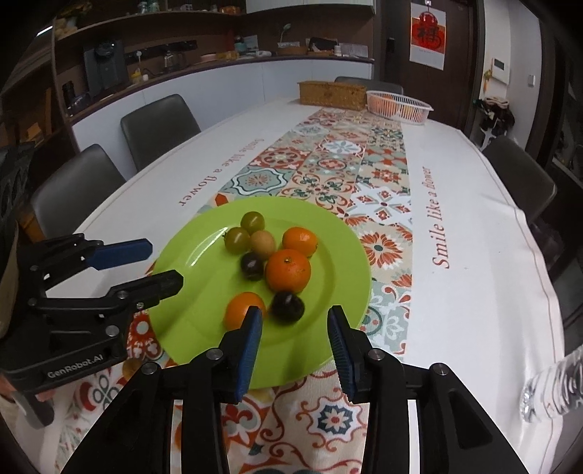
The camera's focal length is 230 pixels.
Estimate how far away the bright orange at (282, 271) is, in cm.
19.9
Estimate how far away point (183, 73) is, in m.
0.818
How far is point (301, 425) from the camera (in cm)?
13.0
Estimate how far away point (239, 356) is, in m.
0.078
